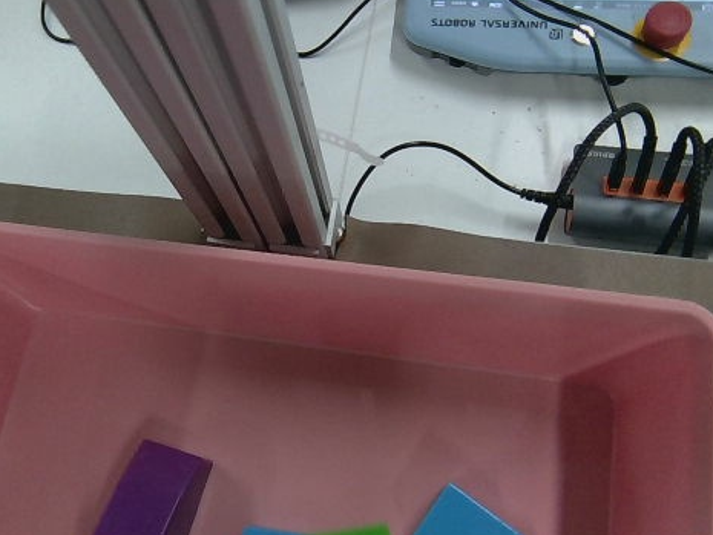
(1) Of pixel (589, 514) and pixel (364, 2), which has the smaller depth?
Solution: Between pixel (589, 514) and pixel (364, 2), the one more in the foreground is pixel (589, 514).
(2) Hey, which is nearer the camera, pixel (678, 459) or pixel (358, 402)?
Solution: Between pixel (678, 459) and pixel (358, 402), the one more in the foreground is pixel (678, 459).
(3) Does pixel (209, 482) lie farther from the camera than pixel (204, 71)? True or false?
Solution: True.
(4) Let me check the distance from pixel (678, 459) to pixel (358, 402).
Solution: As the crow flies, pixel (678, 459) to pixel (358, 402) is 5.7 inches.
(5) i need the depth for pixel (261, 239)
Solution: The estimated depth of pixel (261, 239) from the camera is 13.9 inches.
